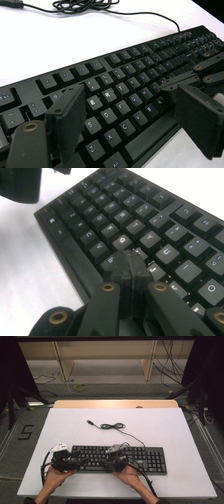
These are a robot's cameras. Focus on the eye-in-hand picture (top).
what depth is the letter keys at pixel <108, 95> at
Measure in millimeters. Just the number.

165

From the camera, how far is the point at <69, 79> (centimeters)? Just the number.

16.2

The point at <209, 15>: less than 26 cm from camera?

No.

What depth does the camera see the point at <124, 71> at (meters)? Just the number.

0.195

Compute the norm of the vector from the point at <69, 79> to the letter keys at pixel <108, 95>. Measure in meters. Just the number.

0.044

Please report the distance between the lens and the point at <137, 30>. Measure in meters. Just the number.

0.299

